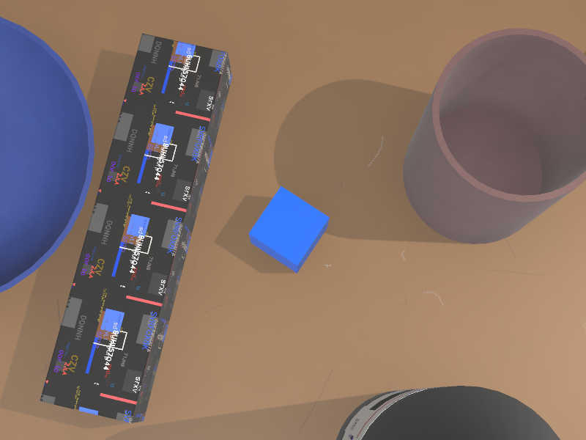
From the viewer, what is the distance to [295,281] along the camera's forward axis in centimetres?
51.7

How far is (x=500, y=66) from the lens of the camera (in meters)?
0.47

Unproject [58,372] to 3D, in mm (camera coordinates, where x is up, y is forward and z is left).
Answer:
(-76, 468, 117)

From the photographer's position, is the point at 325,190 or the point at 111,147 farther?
the point at 325,190

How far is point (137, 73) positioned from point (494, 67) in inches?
7.32

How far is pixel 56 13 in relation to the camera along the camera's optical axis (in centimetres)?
54.7

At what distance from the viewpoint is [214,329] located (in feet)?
1.68

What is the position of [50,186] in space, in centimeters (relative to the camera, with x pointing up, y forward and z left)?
(1.8, 51.8, 13.4)

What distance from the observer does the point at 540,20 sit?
0.55 metres

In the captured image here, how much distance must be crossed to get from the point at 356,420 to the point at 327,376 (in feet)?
0.25

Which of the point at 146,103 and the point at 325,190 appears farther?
the point at 325,190

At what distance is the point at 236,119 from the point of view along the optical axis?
0.54 m

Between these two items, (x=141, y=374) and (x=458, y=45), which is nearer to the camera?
(x=141, y=374)

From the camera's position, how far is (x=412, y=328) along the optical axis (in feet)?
1.68

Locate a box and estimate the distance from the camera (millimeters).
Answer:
(139,231), 482 millimeters

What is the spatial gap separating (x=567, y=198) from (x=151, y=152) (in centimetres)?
23.2

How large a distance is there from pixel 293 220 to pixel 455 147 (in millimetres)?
106

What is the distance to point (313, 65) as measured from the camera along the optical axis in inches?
21.29
